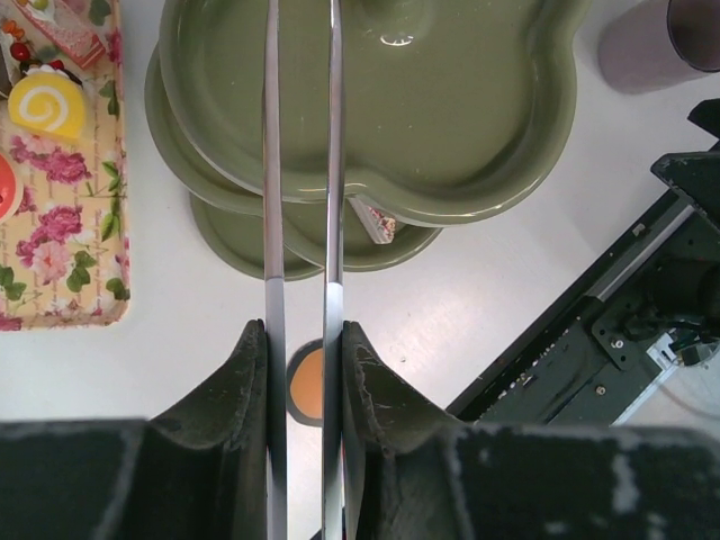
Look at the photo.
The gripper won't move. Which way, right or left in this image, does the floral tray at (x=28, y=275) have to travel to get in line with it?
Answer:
right
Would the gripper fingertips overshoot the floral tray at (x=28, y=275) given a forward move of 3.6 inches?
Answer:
Nope.
